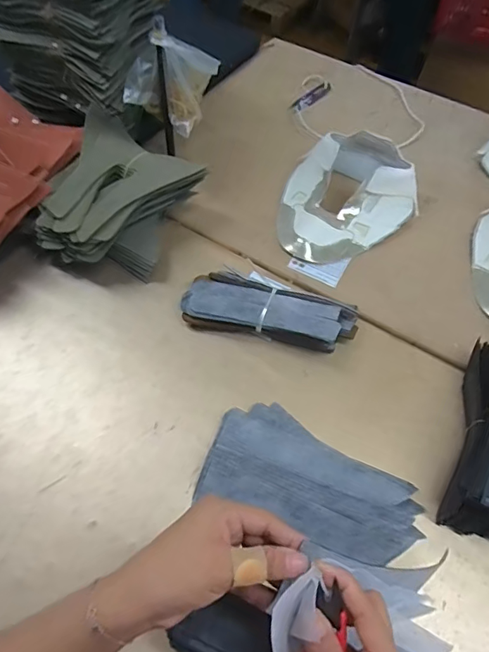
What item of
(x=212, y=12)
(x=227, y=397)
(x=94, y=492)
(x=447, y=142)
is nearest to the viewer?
(x=94, y=492)

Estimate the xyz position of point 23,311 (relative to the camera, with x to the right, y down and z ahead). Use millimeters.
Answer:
(-272, -18, 589)

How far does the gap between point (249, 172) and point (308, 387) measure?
1.230 feet

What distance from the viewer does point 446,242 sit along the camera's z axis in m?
0.676

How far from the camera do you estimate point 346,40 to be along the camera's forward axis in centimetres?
223.7

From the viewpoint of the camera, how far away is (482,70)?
180.8 cm

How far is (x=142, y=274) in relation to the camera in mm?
625

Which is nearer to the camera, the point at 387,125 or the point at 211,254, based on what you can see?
the point at 211,254

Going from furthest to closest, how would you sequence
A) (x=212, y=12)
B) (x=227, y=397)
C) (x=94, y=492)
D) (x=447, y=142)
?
(x=212, y=12) > (x=447, y=142) > (x=227, y=397) > (x=94, y=492)

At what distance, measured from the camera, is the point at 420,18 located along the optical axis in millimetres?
1765

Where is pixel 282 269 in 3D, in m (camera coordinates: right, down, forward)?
(0.051, -0.076, 0.640)

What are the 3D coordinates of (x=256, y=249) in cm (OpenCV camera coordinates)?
(1.7, -10.5, 65.5)

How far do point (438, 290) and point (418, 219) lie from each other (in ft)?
0.406

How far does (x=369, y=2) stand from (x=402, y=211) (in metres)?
1.841

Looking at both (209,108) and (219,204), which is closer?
(219,204)

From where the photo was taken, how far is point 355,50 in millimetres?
2207

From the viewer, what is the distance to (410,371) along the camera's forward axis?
56.5cm

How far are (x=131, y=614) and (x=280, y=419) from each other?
0.265 meters

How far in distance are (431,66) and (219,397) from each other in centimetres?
186.0

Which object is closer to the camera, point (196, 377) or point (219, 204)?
point (196, 377)

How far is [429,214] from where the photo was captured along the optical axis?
704 millimetres

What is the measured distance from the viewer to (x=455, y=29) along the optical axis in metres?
1.737

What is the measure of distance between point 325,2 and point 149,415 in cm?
237.5
